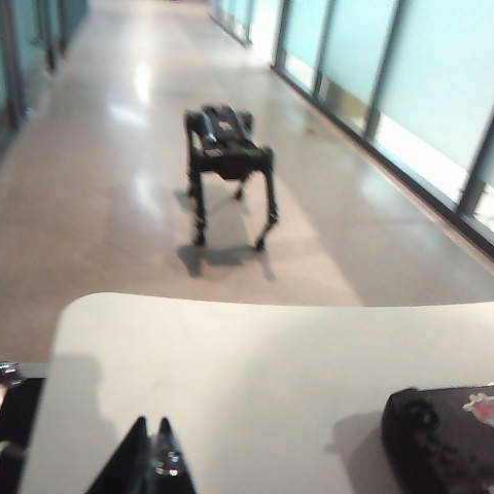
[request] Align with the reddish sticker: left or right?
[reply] right
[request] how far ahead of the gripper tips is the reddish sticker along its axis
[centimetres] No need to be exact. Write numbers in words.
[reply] twenty-three centimetres
